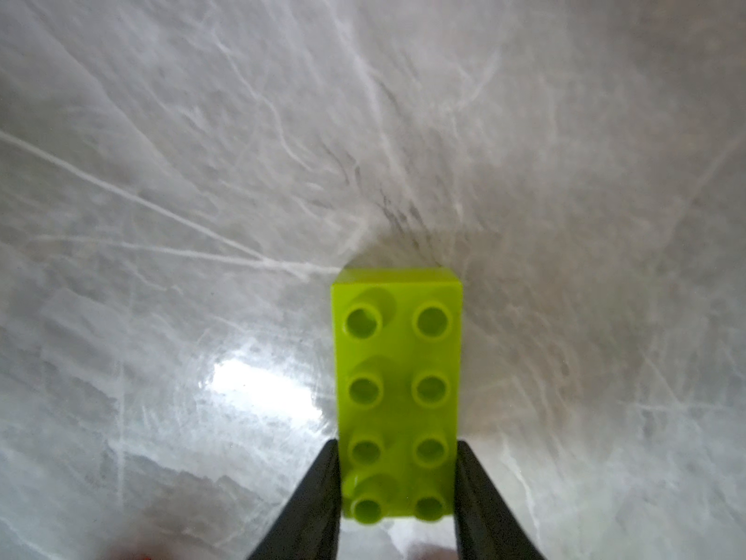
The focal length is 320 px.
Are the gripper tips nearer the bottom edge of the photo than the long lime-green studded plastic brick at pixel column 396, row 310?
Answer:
Yes
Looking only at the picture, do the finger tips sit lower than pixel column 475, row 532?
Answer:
No
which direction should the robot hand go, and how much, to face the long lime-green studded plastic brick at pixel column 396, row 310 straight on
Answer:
Left by 0.1 cm and up by 4.8 cm
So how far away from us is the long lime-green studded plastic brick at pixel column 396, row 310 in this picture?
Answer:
~7.5 cm
